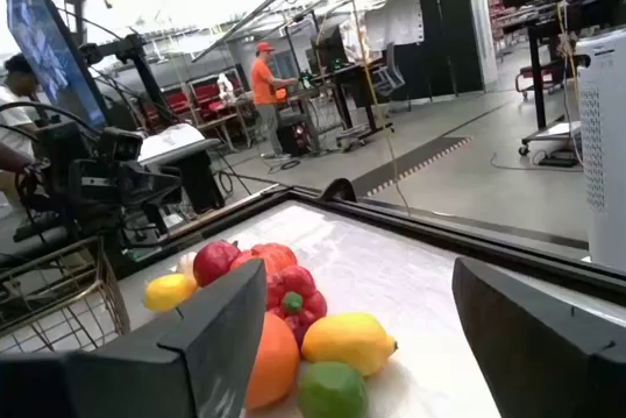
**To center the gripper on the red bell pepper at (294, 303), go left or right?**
Left.

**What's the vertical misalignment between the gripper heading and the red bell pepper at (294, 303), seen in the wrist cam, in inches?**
6.1 inches down.

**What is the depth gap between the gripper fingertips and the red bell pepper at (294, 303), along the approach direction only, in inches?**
Approx. 8.4 inches.

